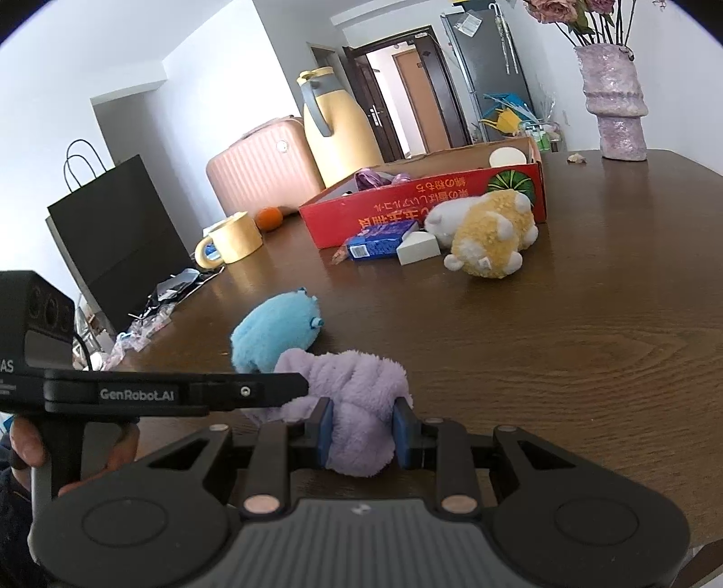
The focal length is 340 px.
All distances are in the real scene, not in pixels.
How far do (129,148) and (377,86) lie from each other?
3.474 metres

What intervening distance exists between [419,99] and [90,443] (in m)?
5.291

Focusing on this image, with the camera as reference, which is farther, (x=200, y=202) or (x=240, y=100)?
(x=200, y=202)

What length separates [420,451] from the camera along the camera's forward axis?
9.2 cm

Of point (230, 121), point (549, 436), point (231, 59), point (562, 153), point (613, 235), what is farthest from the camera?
point (230, 121)

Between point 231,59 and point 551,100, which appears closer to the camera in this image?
point 551,100

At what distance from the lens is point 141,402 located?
121 millimetres

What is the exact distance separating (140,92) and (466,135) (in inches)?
164.08

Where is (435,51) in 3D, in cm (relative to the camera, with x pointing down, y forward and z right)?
(-371.2, 332.2, 97.2)

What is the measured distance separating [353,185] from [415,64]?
4.798 metres

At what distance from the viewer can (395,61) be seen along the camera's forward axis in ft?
12.329

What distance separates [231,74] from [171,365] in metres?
3.295

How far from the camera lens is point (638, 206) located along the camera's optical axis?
290mm

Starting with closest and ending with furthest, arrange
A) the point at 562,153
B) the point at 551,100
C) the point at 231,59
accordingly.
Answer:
the point at 562,153 < the point at 551,100 < the point at 231,59

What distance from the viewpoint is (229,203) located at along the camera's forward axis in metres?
0.796

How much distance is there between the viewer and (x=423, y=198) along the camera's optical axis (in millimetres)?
367

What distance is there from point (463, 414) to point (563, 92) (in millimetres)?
2003

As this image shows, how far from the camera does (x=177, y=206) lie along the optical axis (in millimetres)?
3530

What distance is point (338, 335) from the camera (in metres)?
0.280

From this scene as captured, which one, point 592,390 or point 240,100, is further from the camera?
point 240,100

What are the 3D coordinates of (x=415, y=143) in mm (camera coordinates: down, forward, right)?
(-2783, 4503, 796)

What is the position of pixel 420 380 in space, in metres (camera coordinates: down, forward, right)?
(0.033, 0.207, 0.035)

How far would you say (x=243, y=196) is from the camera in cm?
77.7
